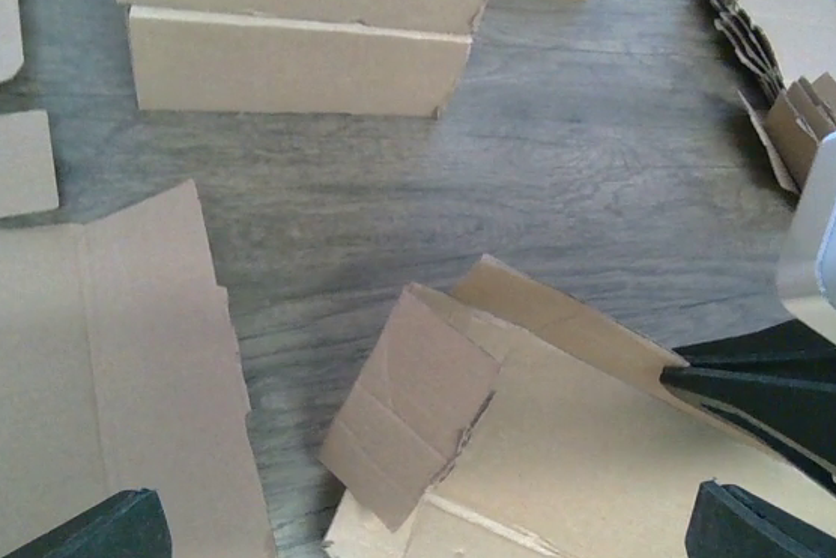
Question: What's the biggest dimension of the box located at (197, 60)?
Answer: 18.0 cm or so.

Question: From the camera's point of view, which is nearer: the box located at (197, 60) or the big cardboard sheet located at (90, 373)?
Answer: That's the big cardboard sheet.

